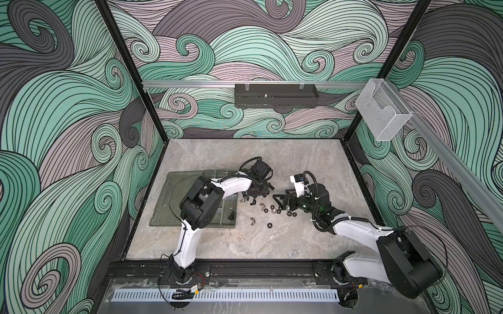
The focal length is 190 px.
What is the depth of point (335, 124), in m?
1.204
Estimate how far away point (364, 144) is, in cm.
110.6
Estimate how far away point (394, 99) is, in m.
0.845
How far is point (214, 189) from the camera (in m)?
0.537
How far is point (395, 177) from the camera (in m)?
0.879
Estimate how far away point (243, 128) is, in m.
1.203
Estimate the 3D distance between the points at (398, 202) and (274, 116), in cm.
75.0
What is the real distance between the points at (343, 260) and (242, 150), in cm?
75.0
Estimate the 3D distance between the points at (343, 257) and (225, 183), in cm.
48.3
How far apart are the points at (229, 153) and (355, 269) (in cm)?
81.1
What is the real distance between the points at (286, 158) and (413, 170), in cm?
57.3
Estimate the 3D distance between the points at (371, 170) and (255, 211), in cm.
68.0
